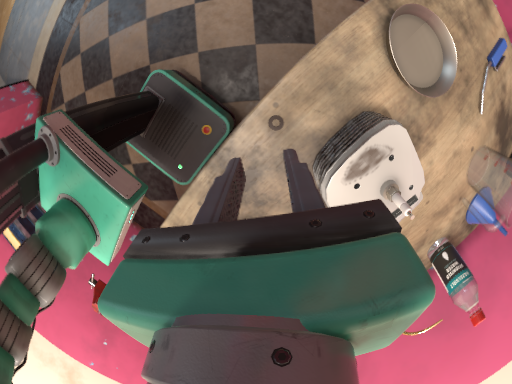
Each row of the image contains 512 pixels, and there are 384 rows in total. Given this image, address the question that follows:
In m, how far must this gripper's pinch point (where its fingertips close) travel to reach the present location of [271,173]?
0.110

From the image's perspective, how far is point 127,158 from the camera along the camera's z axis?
127.8 cm

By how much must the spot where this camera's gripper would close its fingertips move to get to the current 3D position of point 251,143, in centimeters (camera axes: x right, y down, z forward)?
(-1.3, -4.2, 8.7)

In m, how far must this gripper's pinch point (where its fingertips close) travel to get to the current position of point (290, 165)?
0.046

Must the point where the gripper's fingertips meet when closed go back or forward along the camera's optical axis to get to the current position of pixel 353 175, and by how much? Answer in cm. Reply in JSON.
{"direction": "forward", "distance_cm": 2.5}

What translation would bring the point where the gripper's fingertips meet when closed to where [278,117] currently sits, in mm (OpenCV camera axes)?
(22, -72, 64)

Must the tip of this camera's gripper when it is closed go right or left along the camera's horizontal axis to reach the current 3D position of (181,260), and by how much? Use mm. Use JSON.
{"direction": "left", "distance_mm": 33}

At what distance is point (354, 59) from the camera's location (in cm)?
19.8

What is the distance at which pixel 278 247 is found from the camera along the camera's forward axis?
0.203 feet

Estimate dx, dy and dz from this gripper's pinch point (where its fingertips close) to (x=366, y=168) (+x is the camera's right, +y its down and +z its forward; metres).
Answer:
(0.118, -0.002, 0.019)

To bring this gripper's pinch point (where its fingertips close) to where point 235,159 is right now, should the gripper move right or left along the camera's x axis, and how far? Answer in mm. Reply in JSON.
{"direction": "left", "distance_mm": 25}

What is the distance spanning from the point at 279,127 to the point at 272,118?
1.5cm

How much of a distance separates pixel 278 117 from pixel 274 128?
16mm

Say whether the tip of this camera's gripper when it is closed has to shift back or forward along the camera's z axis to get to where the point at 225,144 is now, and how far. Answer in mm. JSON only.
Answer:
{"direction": "forward", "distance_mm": 90}

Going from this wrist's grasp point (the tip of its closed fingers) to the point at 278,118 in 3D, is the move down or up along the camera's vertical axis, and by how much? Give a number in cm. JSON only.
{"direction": "up", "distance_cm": 7.1}

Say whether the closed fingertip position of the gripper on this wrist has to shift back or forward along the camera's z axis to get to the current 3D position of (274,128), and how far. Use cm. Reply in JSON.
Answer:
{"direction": "forward", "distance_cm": 7.2}

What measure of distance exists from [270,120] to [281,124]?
0.051ft

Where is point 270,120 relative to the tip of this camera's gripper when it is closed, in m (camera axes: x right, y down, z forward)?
(0.012, -0.069, 0.067)

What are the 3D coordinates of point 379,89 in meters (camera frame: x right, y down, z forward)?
(0.170, -0.141, 0.214)

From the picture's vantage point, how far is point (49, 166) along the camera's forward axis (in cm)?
27.1
